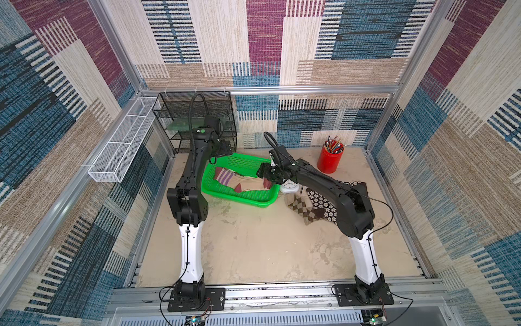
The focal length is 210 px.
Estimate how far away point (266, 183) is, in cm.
98.9
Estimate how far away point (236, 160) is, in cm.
109.2
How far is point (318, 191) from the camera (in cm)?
64.5
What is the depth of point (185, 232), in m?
0.622
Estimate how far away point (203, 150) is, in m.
0.663
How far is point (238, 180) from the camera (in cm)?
104.0
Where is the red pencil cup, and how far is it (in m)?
(329, 158), 1.036 m
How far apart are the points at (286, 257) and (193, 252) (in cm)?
39.8
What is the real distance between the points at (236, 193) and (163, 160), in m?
0.489
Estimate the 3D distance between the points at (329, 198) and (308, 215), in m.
0.360
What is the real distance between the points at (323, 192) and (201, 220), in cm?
38.1
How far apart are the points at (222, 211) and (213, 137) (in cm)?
41.6
